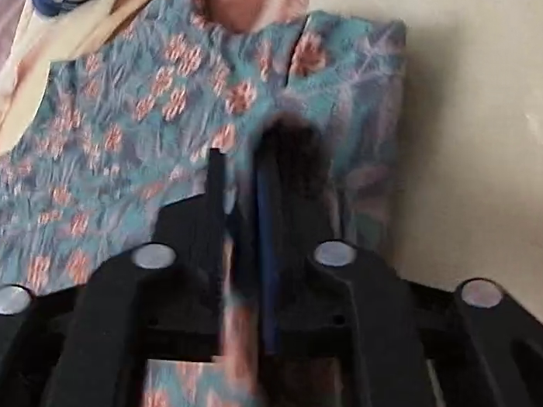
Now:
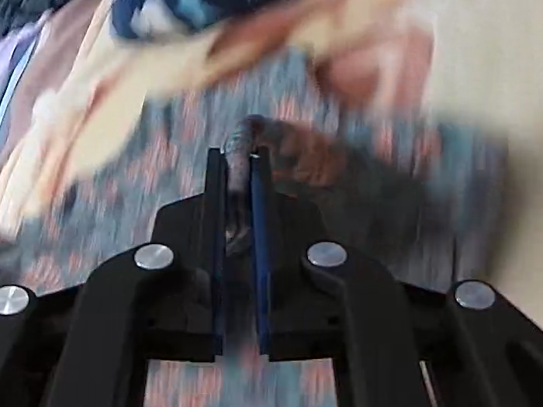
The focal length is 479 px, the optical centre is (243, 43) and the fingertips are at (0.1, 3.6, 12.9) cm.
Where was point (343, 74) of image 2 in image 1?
out of view
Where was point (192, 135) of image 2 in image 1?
[93, 94]
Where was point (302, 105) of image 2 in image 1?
[189, 37]
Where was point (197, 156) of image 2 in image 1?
[96, 116]
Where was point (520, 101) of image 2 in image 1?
out of view
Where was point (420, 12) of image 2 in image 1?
out of view
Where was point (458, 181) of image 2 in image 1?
[345, 87]
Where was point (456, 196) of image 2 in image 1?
[343, 106]
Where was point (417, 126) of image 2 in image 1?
[300, 33]
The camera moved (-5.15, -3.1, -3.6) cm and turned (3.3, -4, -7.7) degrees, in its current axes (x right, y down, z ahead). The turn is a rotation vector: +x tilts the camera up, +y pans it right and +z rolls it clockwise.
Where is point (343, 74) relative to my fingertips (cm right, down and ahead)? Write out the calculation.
Match in image 1: out of view, so can't triangulate
Depth by eye ≈ 31.0 cm
Right of the camera ≈ 6.6 cm
Down from the camera ≈ 2.1 cm
From the fingertips = (right, down, depth) − fingertips = (6.6, 2.1, 31.0) − (0.1, 3.6, 12.9) = (6.5, -1.5, 18.1) cm
Is that point where the fingertips would close? no
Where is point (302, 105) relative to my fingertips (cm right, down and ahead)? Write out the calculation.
Match in image 1: (189, 37)
Lens distortion: small
With the camera's turn undone = (189, 37) rotated by (-3.3, 4, 7.7) degrees = (222, 60)
Shift in x = 222 − 302 = -80 px
Pixels from centre = 222 − 243 = -21 px
Depth = (focal length × move right − pixels from centre × move ahead) ÷ shift = (479 × (-5.15) − (-21) × (-3.6)) ÷ (-80) = (-2466.85 − 75.6) ÷ (-80) = -2542.45 ÷ (-80) = 31.8 cm
Right of the camera = (x − centre x) × depth ÷ focal length = (302 − 243) × 31.8 ÷ 479 = 3.9 cm
Down from the camera = (y − centre y) × depth ÷ focal length = (105 − 43) × 31.8 ÷ 479 = 4.1 cm
From the fingertips = (right, down, depth) − fingertips = (3.9, 4.1, 31.8) − (0.1, 3.6, 12.9) = (3.8, 0.5, 18.9) cm
Is that point where the fingertips would close? no
